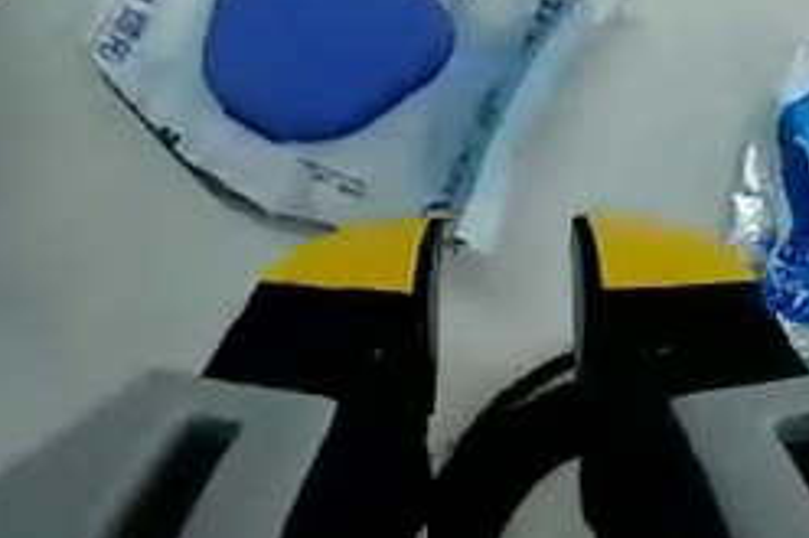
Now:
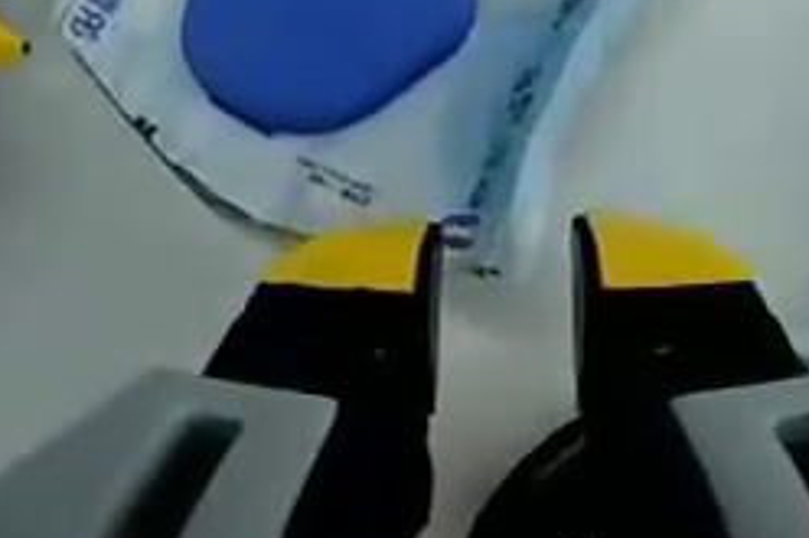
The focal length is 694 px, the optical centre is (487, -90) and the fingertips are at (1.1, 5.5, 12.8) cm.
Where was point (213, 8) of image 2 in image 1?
[230, 37]
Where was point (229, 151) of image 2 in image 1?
[243, 155]
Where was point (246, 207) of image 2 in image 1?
[257, 199]
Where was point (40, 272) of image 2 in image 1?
[65, 263]
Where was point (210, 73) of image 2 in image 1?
[226, 91]
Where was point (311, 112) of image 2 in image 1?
[313, 123]
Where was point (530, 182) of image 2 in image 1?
[491, 177]
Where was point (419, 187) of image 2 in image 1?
[403, 182]
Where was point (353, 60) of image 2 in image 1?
[348, 81]
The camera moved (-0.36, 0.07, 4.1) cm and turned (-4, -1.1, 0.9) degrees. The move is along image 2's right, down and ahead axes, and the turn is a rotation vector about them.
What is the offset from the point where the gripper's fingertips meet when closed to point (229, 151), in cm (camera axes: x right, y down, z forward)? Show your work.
In image 1: (243, 155)
Lens distortion: too large to triangulate
Estimated depth: about 18.0 cm
Right of the camera: about -7.4 cm
Down from the camera: about 6.9 cm
Offset = (right, down, depth) - fingertips = (-7.4, 6.9, 18.0) - (1.1, 5.5, 12.8) = (-8.5, 1.4, 5.2) cm
Would the fingertips close on that exact spot? no
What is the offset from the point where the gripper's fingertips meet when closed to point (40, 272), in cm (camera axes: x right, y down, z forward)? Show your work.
In image 1: (65, 263)
Lens distortion: noticeable, but triangulation still works here
Without the rotation = (65, 263) rotated by (4, 1.1, -0.9) degrees = (101, 207)
Parallax in y = 207 - 272 = -65 px
Pixels from centre = 207 - (-90) = 297 px
Depth = (focal length * move down - pixels from centre * move ahead) / parallax = (694 * 0.07 - 297 * 4.1) / (-65) = (48.58 - 1217.7) / (-65) = -1169.12 / (-65) = 18.0 cm
Right of the camera: about -15.7 cm
Down from the camera: about 12.7 cm
Offset = (right, down, depth) - fingertips = (-15.7, 12.7, 18.0) - (1.1, 5.5, 12.8) = (-16.8, 7.2, 5.2) cm
Would the fingertips close on that exact spot? no
